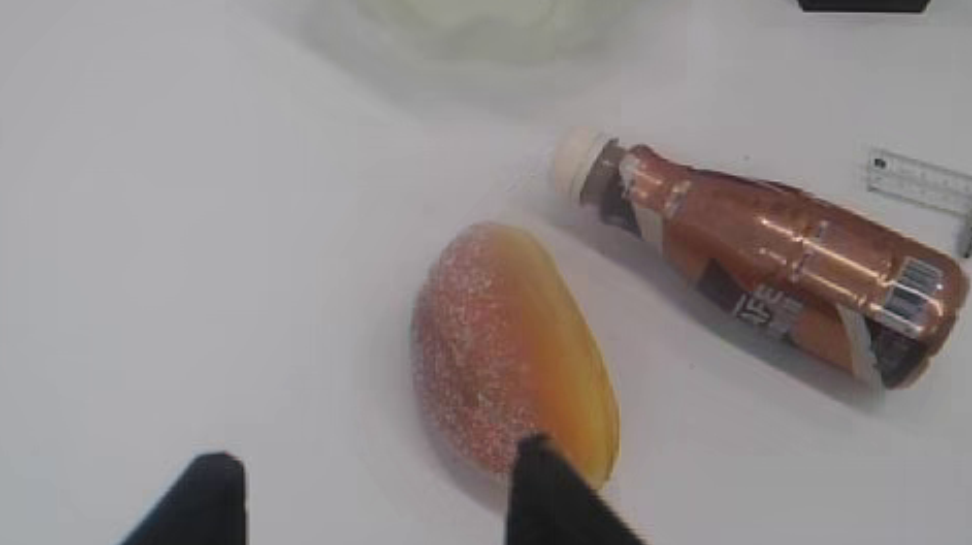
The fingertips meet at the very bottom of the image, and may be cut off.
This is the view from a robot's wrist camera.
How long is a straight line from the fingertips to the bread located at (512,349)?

233 millimeters

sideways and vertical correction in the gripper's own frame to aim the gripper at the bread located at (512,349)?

right 50 millimeters; down 82 millimeters

